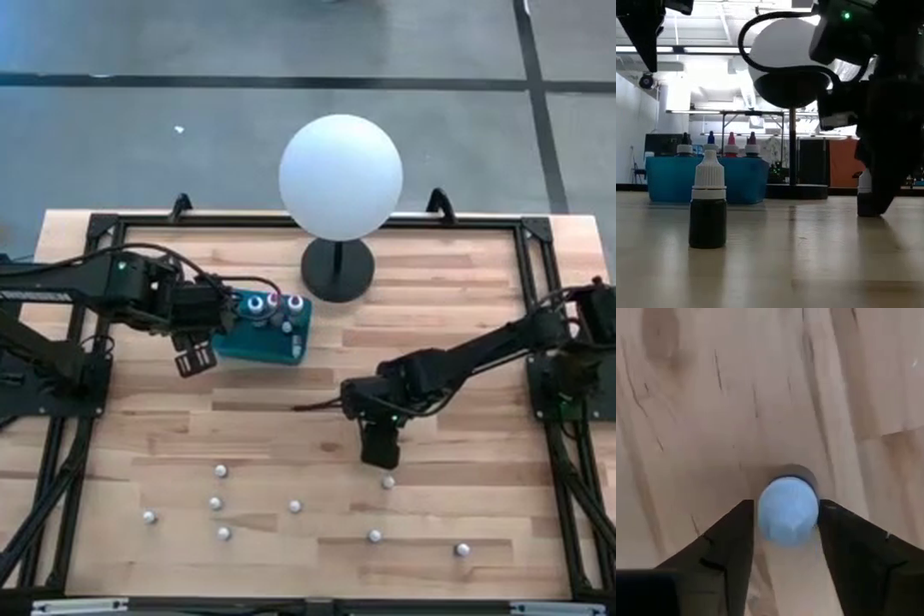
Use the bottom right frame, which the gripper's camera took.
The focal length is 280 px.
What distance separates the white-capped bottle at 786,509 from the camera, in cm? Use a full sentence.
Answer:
The range from the camera to the white-capped bottle at 786,509 is 9.4 cm.
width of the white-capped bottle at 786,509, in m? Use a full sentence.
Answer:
The white-capped bottle at 786,509 has a width of 0.021 m.
